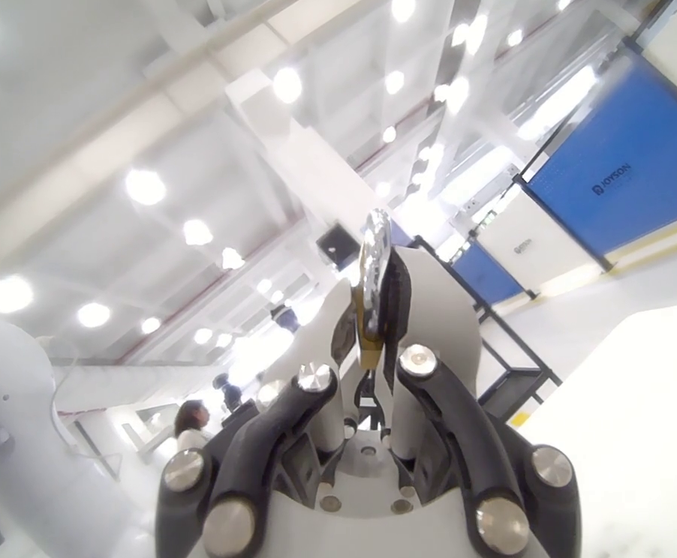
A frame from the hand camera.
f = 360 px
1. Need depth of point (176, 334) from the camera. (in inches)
About 232.6 inches.
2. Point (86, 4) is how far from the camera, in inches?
About 98.3 inches.
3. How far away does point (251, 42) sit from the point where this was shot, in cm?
About 317.2 centimeters.
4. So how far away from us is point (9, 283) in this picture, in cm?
About 347.8 centimeters.
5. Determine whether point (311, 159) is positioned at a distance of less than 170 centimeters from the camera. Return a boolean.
False
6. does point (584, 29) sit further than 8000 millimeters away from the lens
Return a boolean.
False
